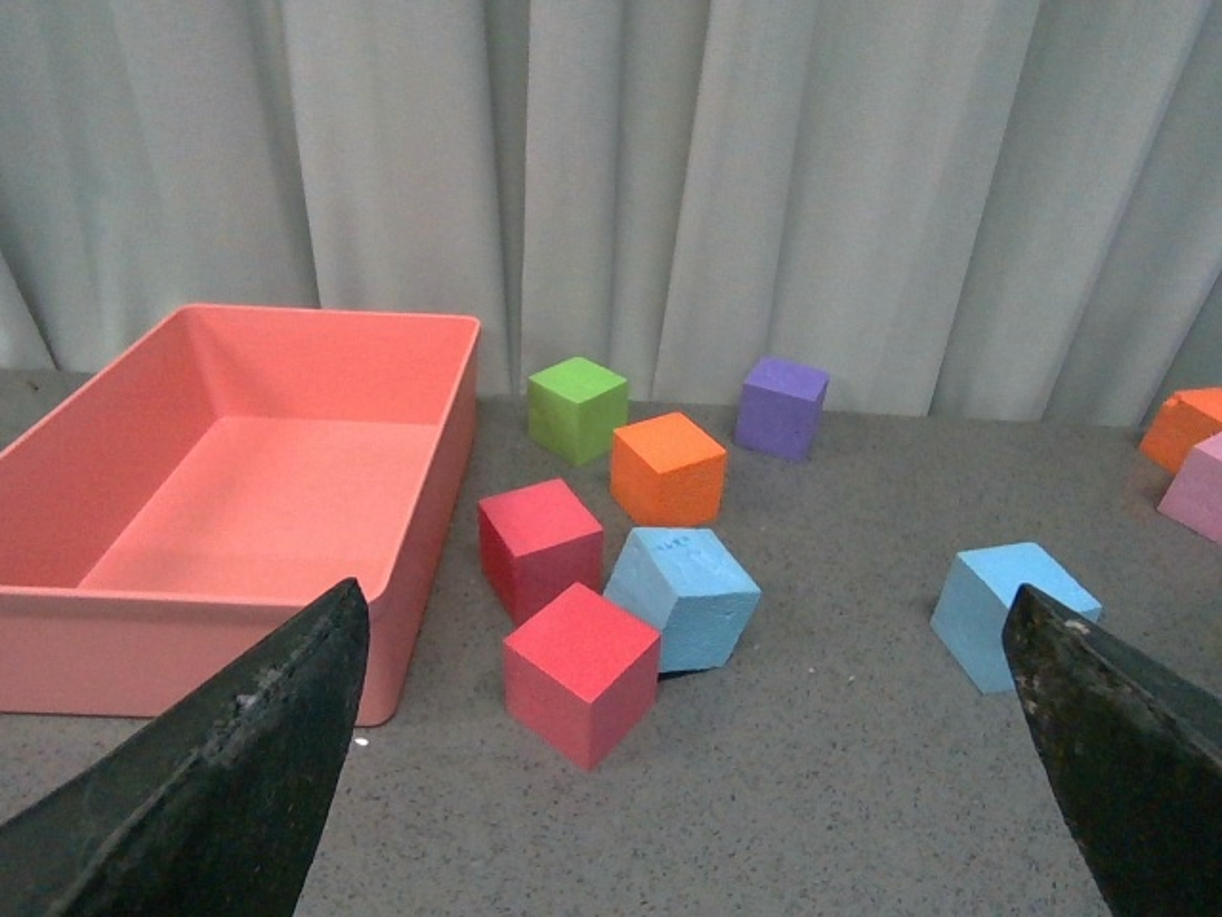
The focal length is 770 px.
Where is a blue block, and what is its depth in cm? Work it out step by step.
Pixel: (986, 577)
Opposite edges: (951, 650), (1056, 562)
Size in pixels = sqrt((1056 - 951)^2 + (650 - 562)^2) = 137 px
True size ≈ 8.1 cm
Distance = focal length * true size / size in pixels = 770 * 8.1 / 137 = 45.5 cm
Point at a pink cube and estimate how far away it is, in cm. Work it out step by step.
Pixel: (583, 660)
Opposite edges: (521, 625), (642, 716)
Size in pixels = sqrt((642 - 521)^2 + (716 - 625)^2) = 151 px
True size ≈ 8.2 cm
Distance = focal length * true size / size in pixels = 770 * 8.2 / 151 = 41.8 cm
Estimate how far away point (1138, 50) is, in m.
0.56
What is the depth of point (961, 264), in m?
0.65
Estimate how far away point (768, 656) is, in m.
0.47
